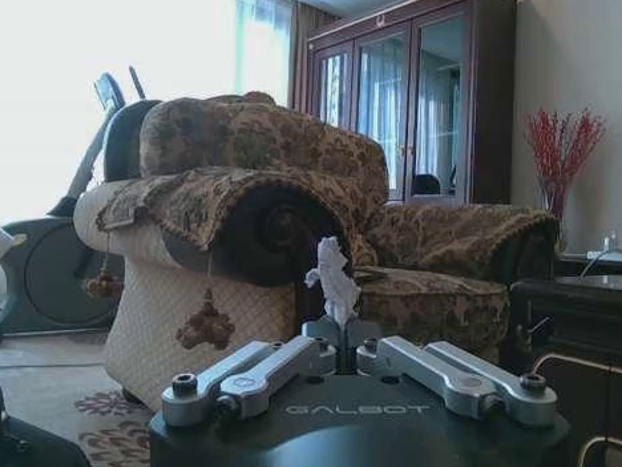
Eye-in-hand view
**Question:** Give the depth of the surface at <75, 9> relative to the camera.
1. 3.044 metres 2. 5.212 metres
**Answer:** 1. 3.044 metres

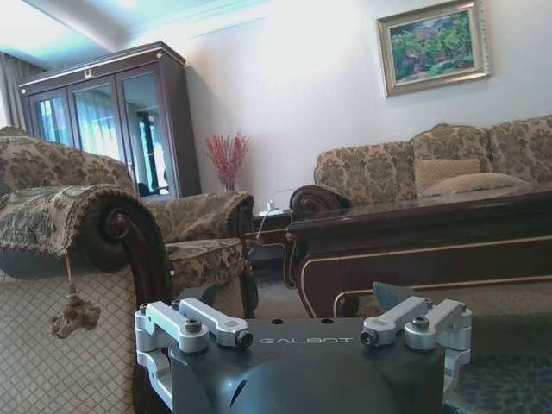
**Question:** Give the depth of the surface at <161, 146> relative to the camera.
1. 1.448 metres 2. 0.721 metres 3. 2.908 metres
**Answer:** 3. 2.908 metres

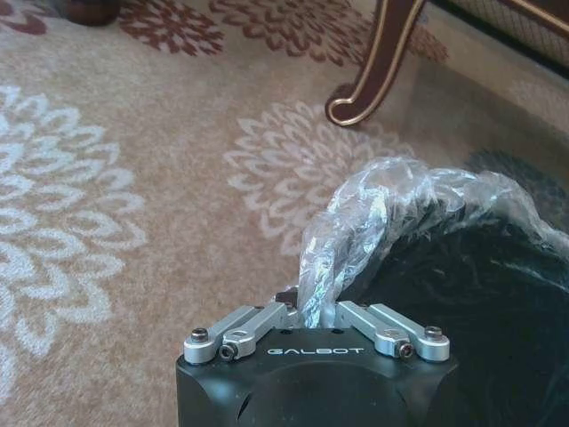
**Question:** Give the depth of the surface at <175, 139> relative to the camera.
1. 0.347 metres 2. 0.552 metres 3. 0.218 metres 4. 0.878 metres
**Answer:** 2. 0.552 metres

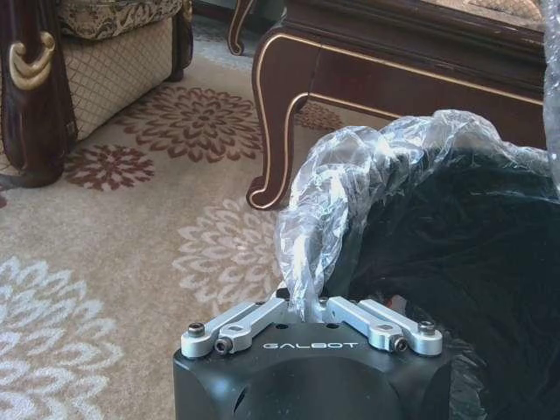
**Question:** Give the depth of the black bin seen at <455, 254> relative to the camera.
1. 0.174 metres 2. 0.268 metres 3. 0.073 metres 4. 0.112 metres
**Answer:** 2. 0.268 metres

